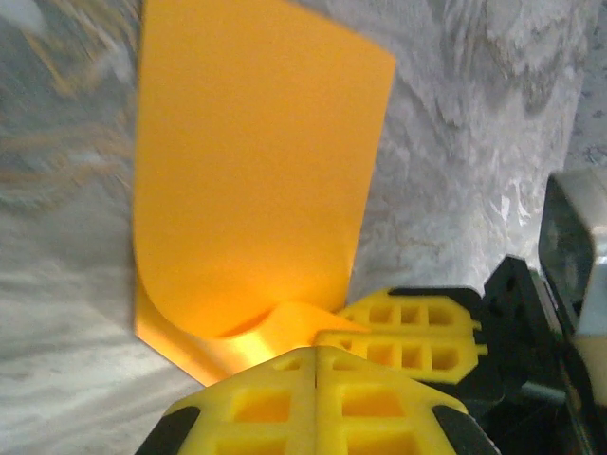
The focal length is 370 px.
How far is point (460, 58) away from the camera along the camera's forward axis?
21.0 cm

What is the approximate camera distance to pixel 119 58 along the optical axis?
3.38 inches

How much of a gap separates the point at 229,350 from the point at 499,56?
0.834ft

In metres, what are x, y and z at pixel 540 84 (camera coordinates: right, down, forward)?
(0.209, -0.129, 0.331)

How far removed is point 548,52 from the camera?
1.081 feet

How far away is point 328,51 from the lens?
0.134 m

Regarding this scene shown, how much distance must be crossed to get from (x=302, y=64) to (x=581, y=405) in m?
0.149

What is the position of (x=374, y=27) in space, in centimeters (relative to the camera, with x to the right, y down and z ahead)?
(2.7, -8.1, 14.9)

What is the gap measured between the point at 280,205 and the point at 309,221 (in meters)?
0.018

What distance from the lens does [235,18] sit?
0.105m

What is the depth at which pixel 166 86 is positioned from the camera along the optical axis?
0.095 meters

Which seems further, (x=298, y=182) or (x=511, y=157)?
(x=511, y=157)

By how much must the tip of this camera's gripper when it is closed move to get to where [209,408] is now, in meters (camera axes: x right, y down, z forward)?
(-0.018, -0.004, -0.030)

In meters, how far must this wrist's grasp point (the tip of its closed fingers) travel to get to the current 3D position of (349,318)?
0.068

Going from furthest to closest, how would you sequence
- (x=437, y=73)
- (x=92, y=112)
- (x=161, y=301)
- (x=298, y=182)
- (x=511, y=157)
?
(x=511, y=157) → (x=437, y=73) → (x=298, y=182) → (x=161, y=301) → (x=92, y=112)

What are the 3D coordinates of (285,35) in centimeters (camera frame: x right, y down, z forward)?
(-0.7, -6.2, 11.9)

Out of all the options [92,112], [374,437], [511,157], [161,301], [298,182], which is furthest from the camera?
[511,157]

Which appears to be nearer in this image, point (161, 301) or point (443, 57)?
point (161, 301)

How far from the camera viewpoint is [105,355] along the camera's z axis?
3.91 inches

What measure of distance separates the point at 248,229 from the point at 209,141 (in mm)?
33

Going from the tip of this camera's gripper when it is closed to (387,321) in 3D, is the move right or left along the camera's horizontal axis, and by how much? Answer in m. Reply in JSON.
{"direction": "right", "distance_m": 0.033}

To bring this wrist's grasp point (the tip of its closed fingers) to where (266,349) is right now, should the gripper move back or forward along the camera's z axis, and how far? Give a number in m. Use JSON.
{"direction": "forward", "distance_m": 0.043}

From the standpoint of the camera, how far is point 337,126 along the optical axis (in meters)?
0.147

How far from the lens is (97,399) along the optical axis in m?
0.100

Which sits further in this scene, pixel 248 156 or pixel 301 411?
pixel 248 156

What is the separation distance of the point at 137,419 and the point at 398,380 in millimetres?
84

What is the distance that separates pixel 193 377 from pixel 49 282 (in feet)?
0.185
